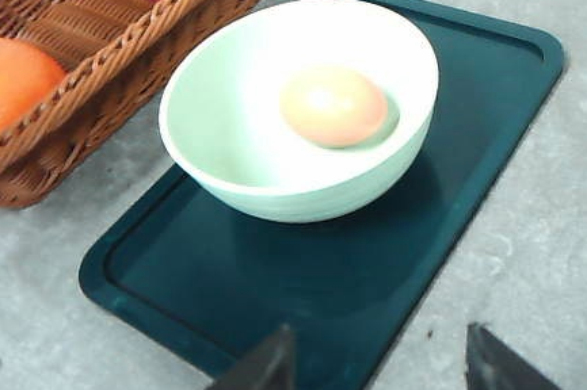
8.8 centimetres wide hole, the bowl at <225, 132> pass or not
1. No
2. Yes
Answer: 1
